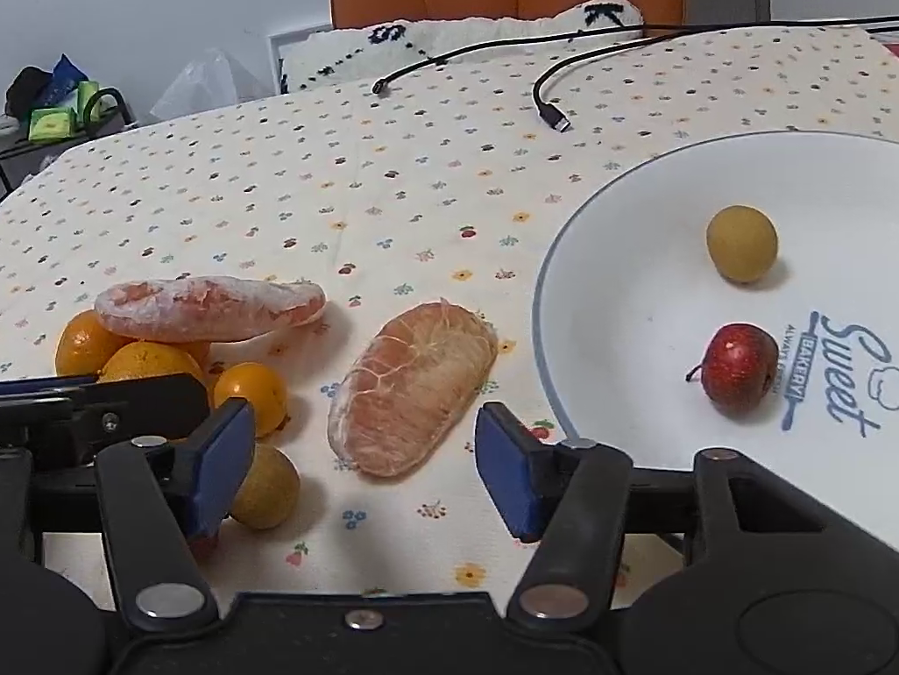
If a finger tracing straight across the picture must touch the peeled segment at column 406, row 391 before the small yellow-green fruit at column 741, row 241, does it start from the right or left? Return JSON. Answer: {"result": "left"}
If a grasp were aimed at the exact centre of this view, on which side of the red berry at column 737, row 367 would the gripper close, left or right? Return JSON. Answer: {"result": "left"}
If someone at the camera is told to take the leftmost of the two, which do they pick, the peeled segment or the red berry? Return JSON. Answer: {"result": "the peeled segment"}
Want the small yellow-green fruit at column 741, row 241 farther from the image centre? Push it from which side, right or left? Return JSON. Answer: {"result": "left"}
